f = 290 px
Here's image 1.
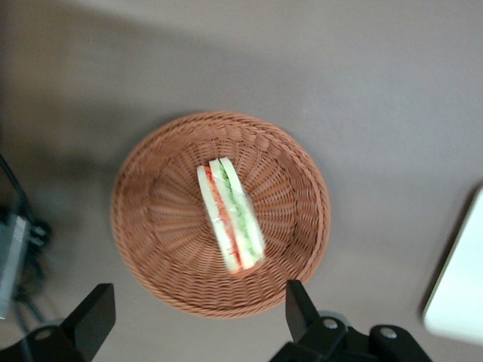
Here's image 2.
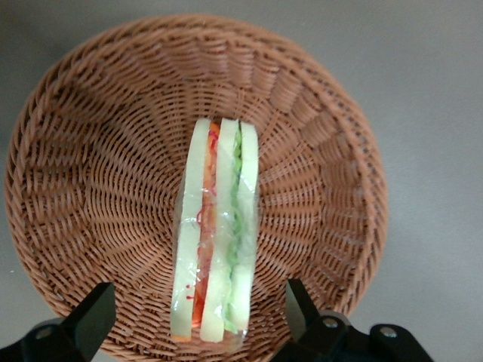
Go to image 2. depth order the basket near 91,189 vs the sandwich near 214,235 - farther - The basket.
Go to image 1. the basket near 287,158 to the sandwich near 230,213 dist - 105 mm.
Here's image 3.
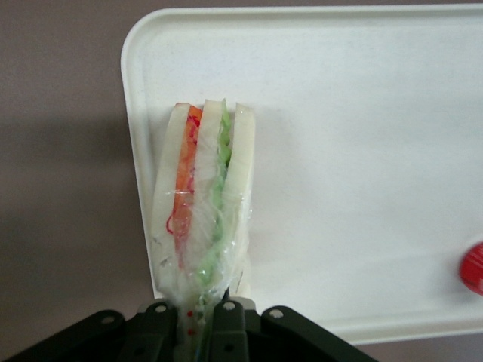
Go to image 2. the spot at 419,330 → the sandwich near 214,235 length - 266 mm.
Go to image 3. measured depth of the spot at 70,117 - 202 mm.
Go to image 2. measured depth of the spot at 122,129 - 252 mm.
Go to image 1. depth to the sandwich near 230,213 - 354 mm.
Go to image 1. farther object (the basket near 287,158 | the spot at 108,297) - The basket near 287,158.
